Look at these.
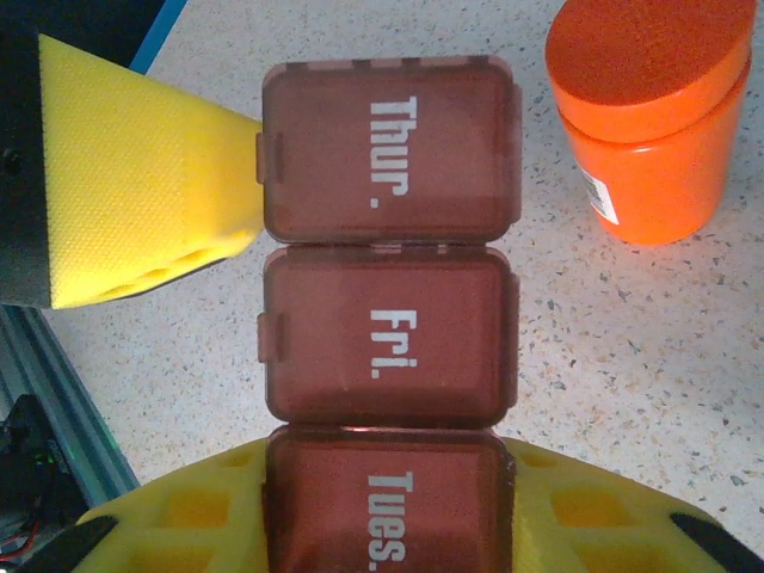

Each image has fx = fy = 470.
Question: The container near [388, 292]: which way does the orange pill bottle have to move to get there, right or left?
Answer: left

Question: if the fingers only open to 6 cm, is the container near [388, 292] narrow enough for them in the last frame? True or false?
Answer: true

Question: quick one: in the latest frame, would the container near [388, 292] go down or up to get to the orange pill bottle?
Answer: up

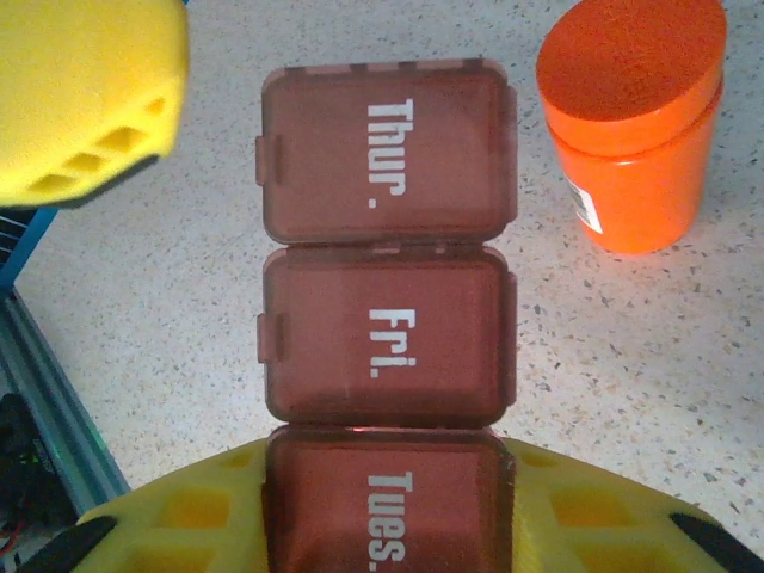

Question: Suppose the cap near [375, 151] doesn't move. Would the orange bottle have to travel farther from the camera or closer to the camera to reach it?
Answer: closer

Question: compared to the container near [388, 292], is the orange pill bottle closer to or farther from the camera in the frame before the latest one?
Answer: farther

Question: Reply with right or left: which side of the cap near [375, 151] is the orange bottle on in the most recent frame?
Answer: right

